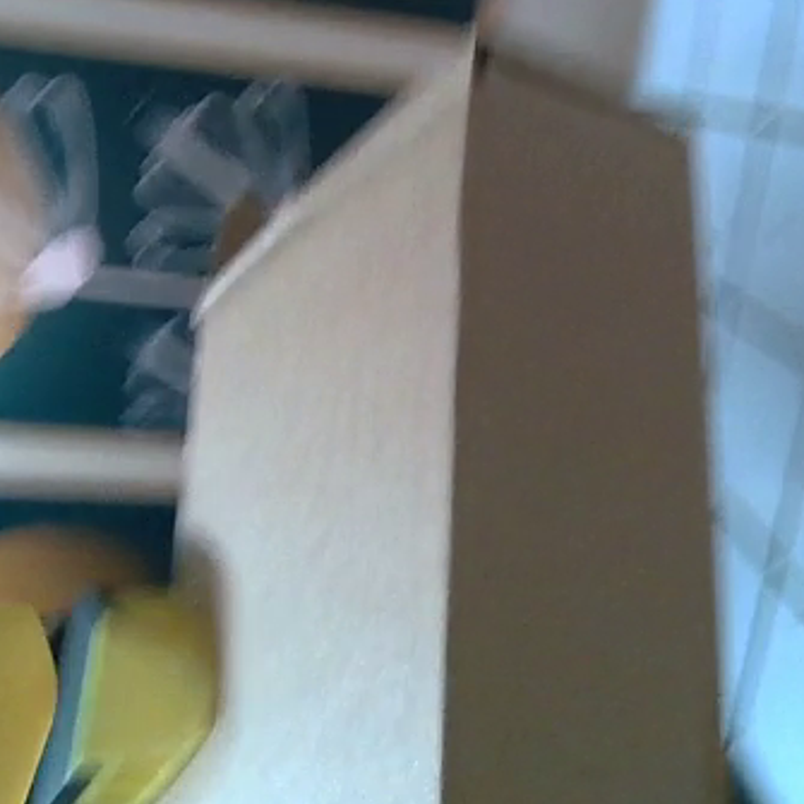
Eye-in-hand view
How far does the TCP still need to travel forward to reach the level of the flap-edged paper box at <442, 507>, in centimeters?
The flap-edged paper box at <442, 507> is 4.2 centimeters ahead.
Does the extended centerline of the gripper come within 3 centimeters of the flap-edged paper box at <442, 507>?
Yes
